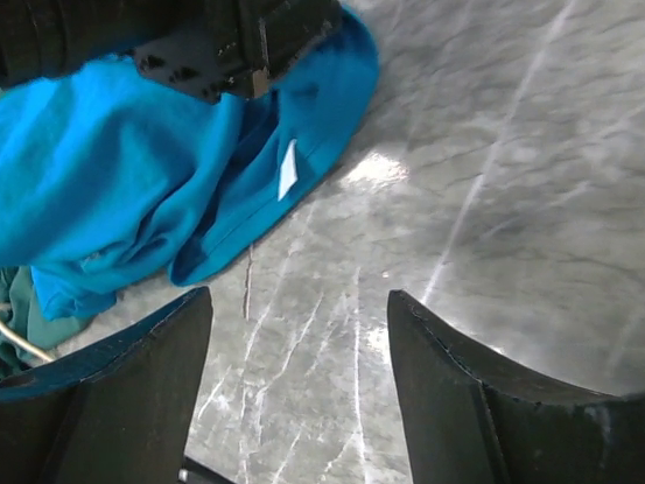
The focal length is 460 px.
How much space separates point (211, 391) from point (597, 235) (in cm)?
24.3

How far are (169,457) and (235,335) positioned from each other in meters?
0.19

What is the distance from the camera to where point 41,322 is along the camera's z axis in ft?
1.36

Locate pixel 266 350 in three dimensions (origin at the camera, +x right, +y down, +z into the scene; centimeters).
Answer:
(-3.4, 6.5, 27.5)

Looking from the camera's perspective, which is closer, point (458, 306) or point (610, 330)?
point (610, 330)

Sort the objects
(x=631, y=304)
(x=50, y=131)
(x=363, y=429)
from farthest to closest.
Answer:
(x=50, y=131) > (x=363, y=429) > (x=631, y=304)

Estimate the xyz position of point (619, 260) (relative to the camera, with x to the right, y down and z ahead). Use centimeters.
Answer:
(11.2, 0.7, 17.3)

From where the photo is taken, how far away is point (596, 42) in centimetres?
17.8

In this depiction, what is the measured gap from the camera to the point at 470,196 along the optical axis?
20.6 cm

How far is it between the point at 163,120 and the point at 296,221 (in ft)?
0.31

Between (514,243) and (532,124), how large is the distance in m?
0.05

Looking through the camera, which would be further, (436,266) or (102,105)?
(102,105)

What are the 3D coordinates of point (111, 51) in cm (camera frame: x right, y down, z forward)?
(-6.4, -5.8, 13.7)

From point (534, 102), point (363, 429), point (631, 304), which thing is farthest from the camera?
point (363, 429)

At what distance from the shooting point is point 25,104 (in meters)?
0.28

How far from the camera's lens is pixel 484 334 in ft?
0.66

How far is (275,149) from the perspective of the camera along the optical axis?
0.26 m

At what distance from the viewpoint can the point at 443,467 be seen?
84mm

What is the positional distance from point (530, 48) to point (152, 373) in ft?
0.62

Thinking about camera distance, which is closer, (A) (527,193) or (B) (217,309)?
(A) (527,193)

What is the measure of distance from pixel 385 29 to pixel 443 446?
20.7 cm

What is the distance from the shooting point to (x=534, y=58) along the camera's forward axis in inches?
7.52

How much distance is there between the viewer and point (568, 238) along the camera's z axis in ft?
0.60
